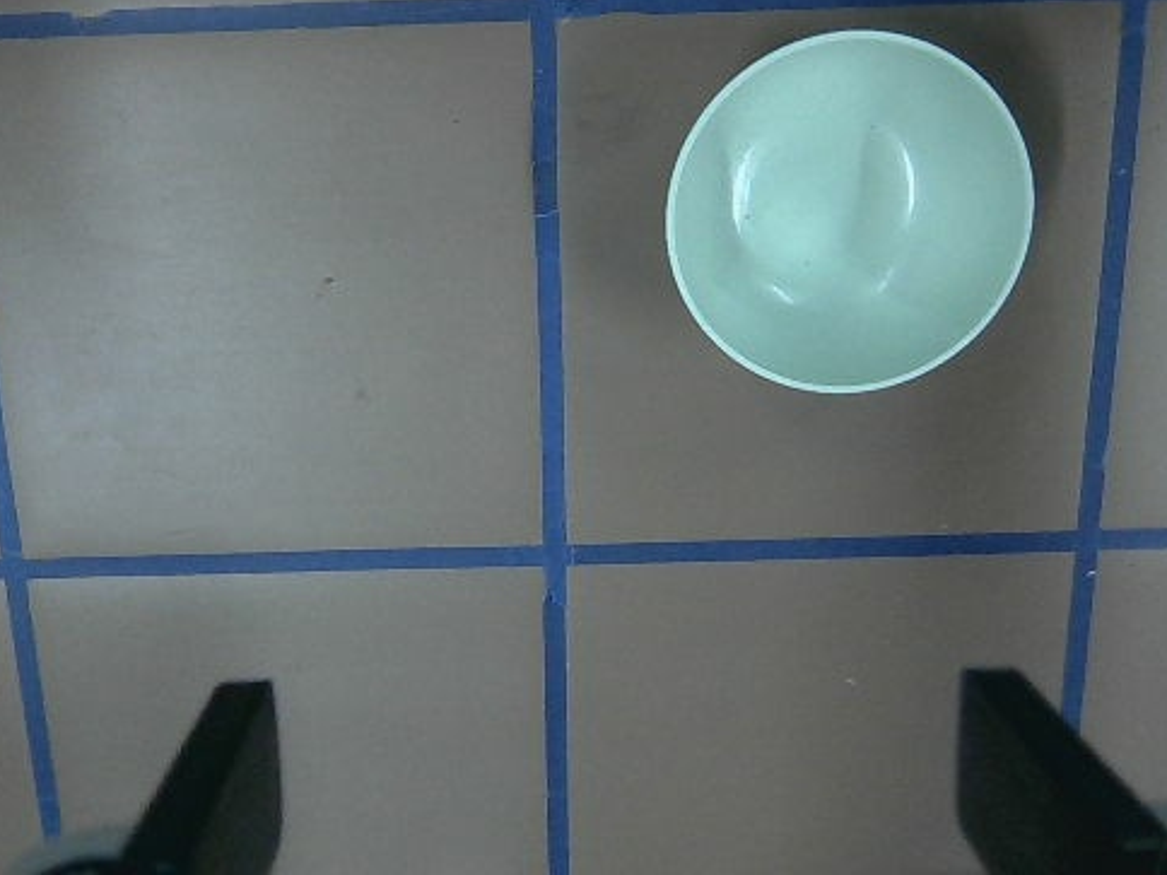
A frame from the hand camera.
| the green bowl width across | 13.4 centimeters |
